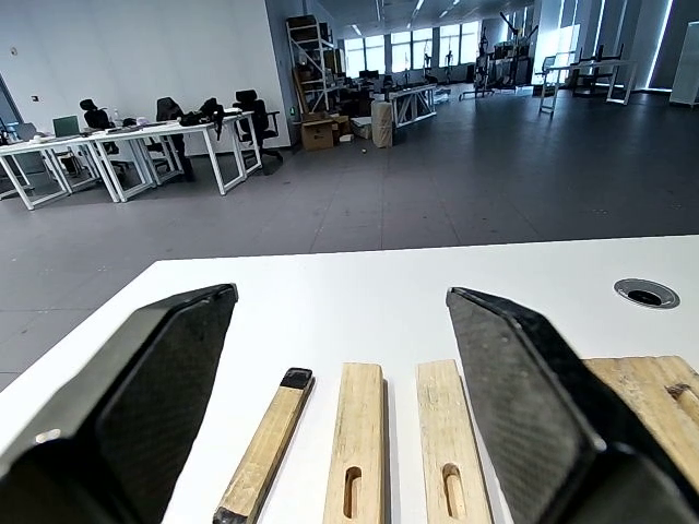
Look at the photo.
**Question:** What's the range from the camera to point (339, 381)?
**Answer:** 31.7 centimetres

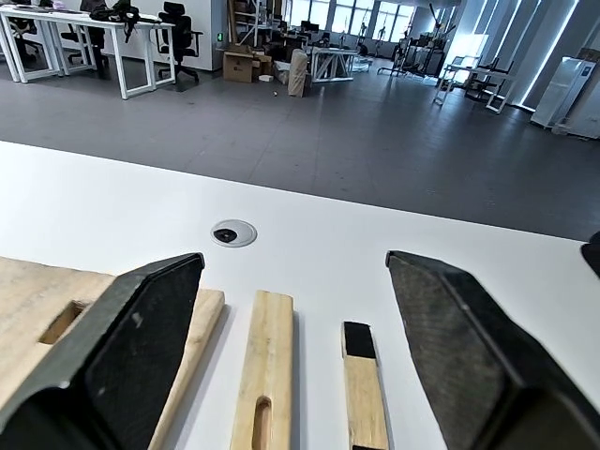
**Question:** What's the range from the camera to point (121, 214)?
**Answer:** 35.6 centimetres

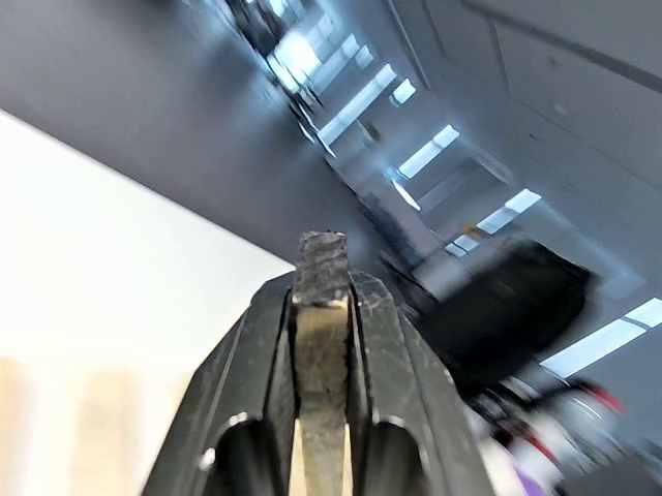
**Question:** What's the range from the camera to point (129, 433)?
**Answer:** 22.4 centimetres

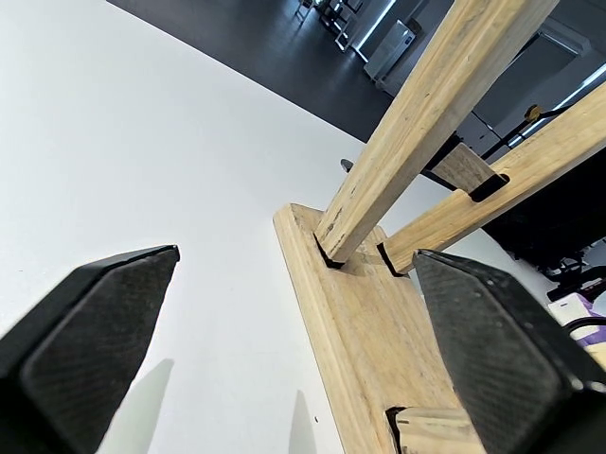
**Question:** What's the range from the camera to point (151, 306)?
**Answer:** 8.4 centimetres

